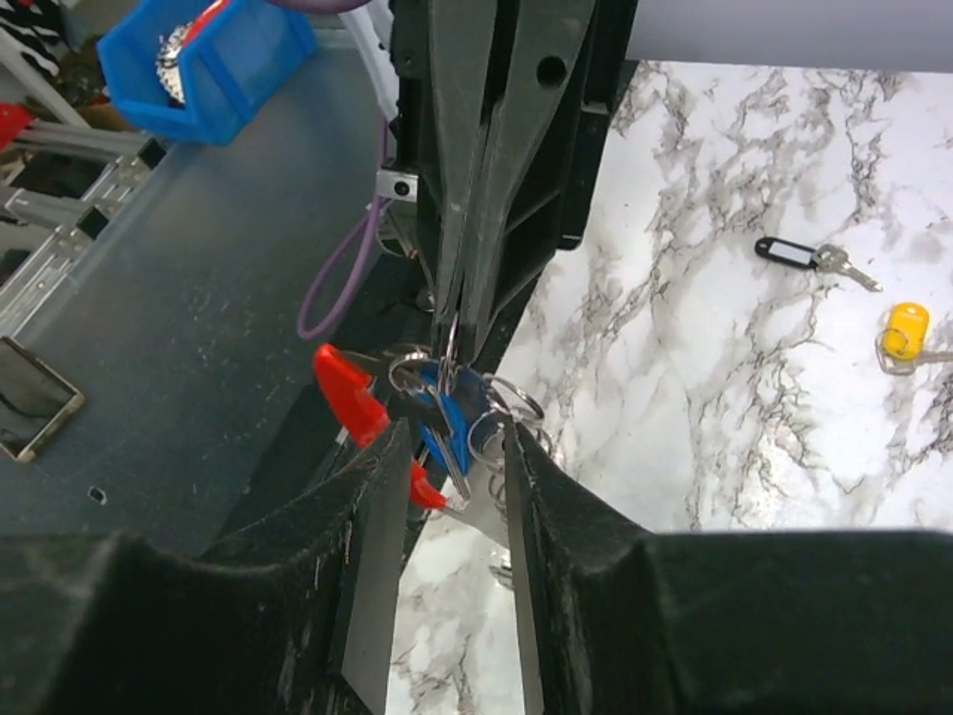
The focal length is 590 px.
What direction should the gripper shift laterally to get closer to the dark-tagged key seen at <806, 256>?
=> right
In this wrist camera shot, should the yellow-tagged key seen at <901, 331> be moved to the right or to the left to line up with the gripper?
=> left
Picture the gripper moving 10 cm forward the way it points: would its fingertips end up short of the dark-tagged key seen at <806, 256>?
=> yes
